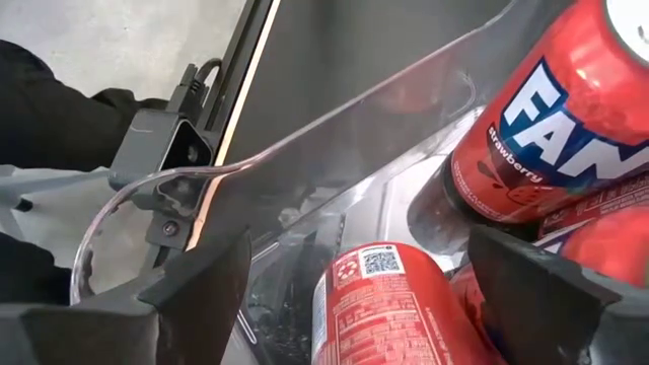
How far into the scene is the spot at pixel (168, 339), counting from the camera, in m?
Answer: It's about 0.061 m away.
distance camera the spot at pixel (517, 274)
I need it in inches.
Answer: Approximately 3.2 in.
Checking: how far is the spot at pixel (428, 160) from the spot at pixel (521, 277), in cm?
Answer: The distance is about 14.0 cm.
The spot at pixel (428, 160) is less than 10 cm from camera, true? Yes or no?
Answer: no
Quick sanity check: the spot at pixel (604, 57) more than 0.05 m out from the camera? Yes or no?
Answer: yes
